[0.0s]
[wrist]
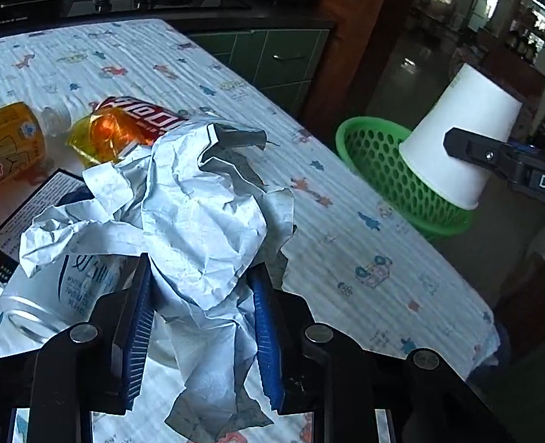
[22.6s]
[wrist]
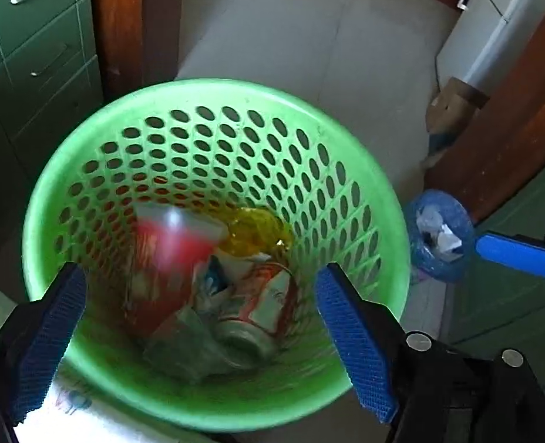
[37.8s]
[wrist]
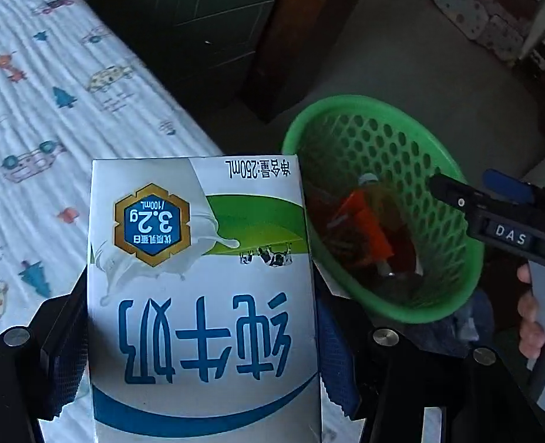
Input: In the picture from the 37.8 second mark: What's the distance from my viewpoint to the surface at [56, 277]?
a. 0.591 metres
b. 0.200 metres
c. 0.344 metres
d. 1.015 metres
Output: b
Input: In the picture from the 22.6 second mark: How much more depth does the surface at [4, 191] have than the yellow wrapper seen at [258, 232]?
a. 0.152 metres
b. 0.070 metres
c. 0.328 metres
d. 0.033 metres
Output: c
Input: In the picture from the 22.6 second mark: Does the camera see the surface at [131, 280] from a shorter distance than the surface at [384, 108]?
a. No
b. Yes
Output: b
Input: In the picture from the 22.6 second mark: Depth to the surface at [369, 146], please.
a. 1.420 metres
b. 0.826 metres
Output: a
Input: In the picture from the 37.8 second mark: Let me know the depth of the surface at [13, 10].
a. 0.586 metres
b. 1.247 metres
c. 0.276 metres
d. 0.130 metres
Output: c
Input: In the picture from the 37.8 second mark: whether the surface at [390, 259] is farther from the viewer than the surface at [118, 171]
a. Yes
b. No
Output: a
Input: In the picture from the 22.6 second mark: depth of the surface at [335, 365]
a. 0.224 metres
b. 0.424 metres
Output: a
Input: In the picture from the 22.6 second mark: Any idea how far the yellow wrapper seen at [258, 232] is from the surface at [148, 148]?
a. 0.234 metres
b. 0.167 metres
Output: b
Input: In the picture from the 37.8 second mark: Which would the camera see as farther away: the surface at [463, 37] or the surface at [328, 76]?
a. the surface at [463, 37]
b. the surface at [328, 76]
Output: a
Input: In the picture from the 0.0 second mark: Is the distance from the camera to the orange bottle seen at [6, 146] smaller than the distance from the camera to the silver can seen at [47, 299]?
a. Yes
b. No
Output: b
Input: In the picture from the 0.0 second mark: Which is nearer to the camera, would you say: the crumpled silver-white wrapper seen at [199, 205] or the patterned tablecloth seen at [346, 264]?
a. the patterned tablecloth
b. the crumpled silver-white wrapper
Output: b
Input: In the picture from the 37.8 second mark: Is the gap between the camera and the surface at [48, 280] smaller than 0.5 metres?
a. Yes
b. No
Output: a
